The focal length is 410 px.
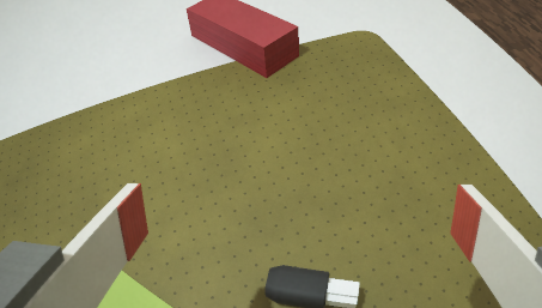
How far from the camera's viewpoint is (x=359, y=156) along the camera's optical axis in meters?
0.249

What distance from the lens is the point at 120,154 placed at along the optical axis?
26.6 cm

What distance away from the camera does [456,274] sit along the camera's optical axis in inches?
7.56

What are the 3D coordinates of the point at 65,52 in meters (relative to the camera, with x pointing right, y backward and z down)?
(-0.205, -0.361, -0.098)

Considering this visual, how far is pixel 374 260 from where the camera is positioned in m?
0.203

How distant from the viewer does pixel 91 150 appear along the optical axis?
10.64 inches

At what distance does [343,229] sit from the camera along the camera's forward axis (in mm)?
217

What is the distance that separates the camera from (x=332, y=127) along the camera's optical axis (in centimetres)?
26.7

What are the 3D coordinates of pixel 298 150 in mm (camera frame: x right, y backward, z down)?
(17, -256, -2)

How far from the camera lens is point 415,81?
291 mm

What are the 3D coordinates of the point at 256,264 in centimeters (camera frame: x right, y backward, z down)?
(-0.8, -20.8, 5.7)

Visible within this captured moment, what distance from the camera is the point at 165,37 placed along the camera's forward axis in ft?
1.168
